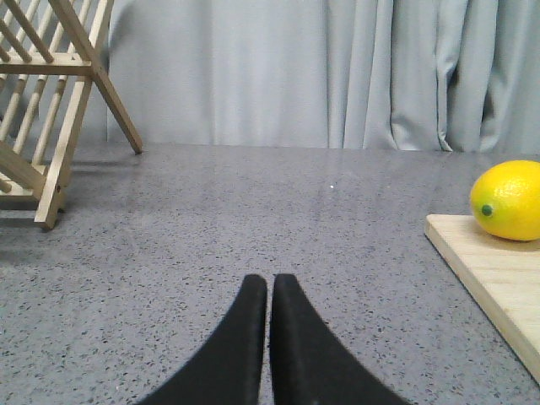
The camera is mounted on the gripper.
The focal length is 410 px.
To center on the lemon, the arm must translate right.
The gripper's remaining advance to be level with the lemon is 19.5 centimetres.
